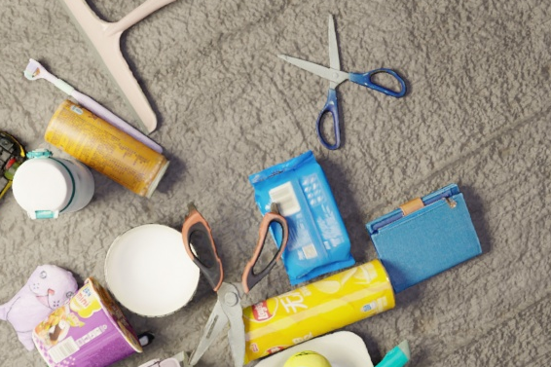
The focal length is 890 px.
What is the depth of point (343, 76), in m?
1.14
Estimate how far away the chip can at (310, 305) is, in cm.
115.2
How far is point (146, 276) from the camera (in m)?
1.08
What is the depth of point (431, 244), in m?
1.15
